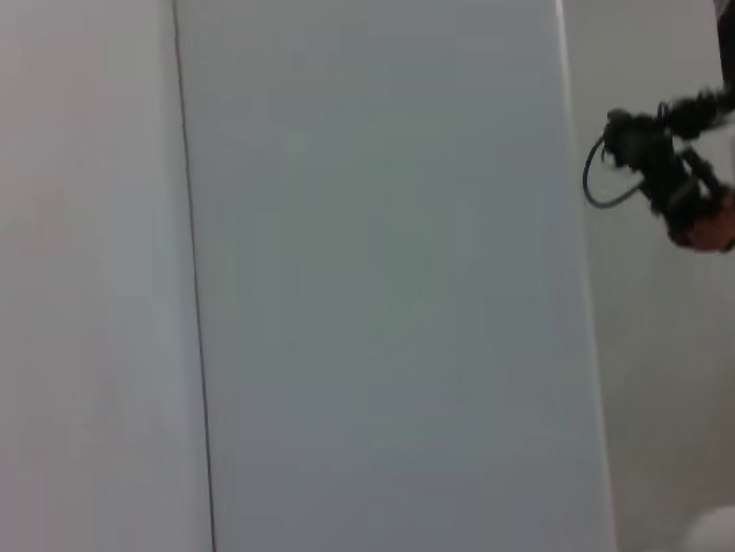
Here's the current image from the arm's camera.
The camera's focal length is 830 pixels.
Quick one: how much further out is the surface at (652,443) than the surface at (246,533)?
909mm
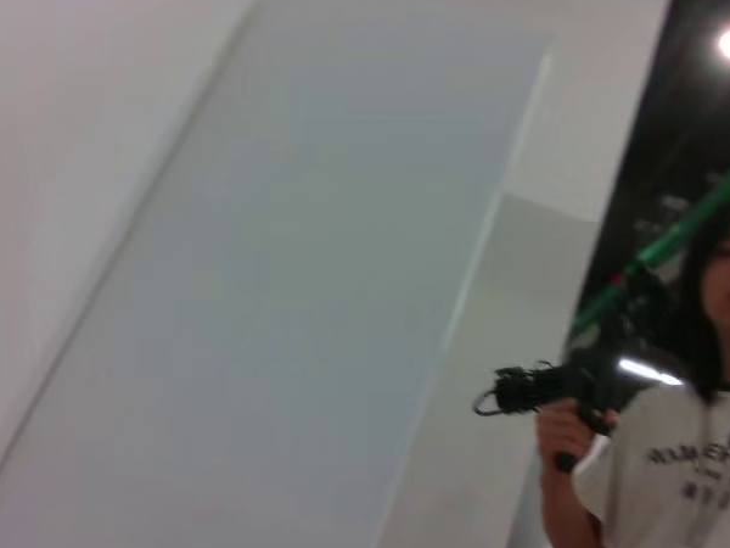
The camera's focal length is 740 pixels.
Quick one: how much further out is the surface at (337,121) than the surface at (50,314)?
174mm
